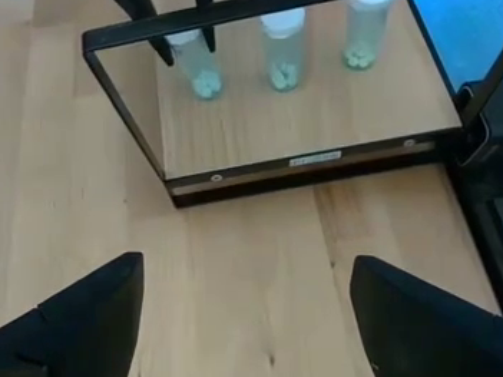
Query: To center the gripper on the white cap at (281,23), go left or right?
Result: right
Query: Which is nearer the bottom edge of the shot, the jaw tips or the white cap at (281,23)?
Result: the jaw tips
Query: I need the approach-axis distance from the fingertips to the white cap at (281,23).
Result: 20.0 cm
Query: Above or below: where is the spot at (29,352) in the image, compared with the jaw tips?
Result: below
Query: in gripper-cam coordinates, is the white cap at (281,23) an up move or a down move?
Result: up
